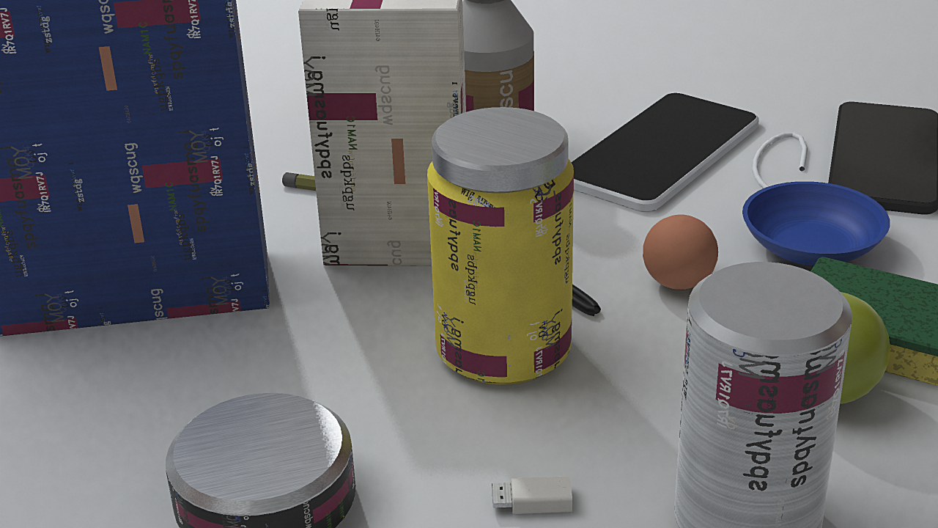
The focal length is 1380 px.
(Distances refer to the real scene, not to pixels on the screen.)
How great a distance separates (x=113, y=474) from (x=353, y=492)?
0.12m

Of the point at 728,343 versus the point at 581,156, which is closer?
the point at 728,343

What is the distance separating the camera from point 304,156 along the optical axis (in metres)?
0.95

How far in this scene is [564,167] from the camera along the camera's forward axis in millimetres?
676

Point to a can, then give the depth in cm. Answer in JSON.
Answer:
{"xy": [760, 397], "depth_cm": 55.2}

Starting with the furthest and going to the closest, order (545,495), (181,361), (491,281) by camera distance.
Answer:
(181,361) → (491,281) → (545,495)

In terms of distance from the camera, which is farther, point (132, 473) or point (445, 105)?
point (445, 105)

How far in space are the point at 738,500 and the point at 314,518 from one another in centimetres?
18.6

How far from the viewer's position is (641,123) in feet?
3.15

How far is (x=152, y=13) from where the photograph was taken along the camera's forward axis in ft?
2.26

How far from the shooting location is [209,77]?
711 mm

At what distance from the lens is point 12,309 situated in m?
0.77

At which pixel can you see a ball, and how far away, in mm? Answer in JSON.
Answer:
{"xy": [680, 251], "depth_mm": 768}

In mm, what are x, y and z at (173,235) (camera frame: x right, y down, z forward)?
(-162, -15, 756)

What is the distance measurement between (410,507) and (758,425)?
0.17 m

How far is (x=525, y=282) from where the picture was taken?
684 millimetres

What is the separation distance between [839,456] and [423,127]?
0.29m

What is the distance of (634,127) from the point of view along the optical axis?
0.95 m

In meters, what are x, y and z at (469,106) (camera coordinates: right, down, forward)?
(0.000, -0.101, 0.889)
